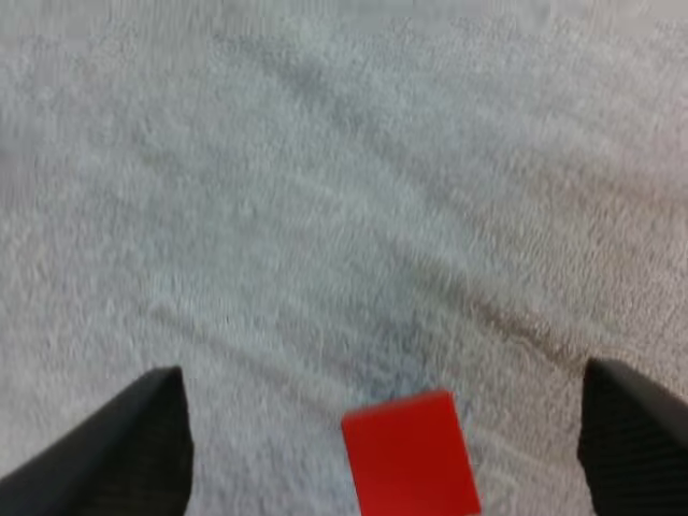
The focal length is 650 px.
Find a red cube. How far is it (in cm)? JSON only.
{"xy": [404, 443], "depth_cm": 21.0}
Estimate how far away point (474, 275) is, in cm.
28.0
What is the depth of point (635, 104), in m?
0.286
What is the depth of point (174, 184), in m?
0.286
